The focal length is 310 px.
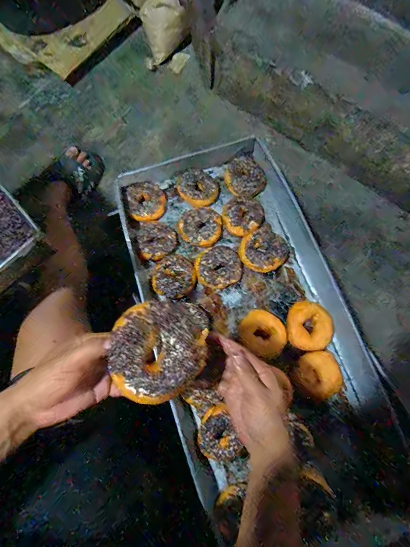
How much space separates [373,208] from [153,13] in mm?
900

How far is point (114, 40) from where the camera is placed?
1040 millimetres

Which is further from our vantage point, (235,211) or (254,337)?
(235,211)

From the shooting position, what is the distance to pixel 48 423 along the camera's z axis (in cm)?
31.7

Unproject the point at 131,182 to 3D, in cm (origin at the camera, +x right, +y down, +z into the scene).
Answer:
(-17.0, -21.0, 72.8)

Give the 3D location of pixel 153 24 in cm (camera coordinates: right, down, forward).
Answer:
(-16.7, -79.5, 102.8)

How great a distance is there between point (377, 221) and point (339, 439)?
0.573 m

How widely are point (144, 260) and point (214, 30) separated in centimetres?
70.1

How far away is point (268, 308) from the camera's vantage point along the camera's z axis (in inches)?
27.12

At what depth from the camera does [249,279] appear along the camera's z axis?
71.3 cm

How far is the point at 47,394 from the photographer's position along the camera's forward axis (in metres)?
0.309

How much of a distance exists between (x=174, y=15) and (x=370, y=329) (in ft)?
3.654

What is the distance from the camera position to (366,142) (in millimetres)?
859

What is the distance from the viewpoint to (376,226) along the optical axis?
87.5cm

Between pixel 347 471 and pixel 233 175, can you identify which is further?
pixel 233 175

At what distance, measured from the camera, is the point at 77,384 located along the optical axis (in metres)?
0.321

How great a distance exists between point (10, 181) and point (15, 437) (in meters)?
0.973

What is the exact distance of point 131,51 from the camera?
1.061 meters

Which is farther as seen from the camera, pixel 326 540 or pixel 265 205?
pixel 265 205

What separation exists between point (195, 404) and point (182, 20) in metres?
1.141

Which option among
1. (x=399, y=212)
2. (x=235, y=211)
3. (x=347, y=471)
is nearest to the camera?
(x=347, y=471)

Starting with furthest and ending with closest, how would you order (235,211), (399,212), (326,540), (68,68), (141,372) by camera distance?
(68,68), (399,212), (235,211), (326,540), (141,372)

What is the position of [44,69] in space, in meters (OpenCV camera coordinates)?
(-0.504, -0.640, 0.997)
